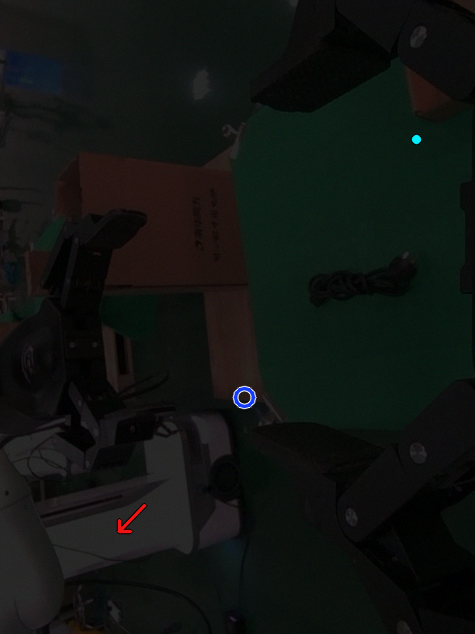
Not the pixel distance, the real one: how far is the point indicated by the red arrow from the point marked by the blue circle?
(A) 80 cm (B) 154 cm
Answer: (A) 80 cm
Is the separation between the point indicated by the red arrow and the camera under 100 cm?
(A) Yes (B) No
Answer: (B) No
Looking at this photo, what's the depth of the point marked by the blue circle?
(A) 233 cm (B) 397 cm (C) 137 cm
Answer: (A) 233 cm
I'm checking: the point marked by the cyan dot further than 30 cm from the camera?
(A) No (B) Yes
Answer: (B) Yes
